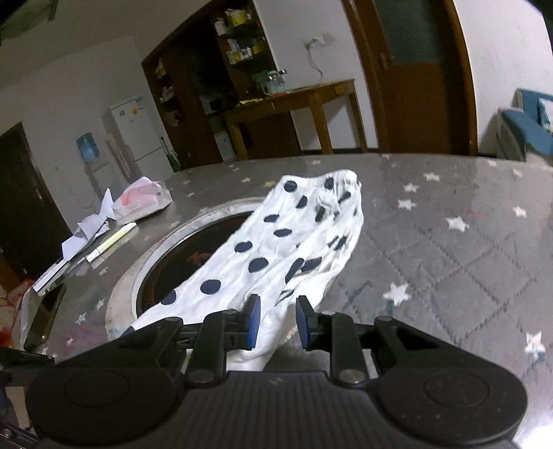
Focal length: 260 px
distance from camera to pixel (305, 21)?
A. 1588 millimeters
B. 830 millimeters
A
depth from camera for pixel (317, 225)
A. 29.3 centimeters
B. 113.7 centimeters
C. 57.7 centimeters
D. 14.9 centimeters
A
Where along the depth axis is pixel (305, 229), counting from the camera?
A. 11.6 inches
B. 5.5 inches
A
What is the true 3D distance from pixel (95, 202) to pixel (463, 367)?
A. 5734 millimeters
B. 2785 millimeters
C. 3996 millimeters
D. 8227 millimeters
C
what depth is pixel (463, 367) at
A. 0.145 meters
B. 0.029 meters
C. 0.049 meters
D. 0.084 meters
C
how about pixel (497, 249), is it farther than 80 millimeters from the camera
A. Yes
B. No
A
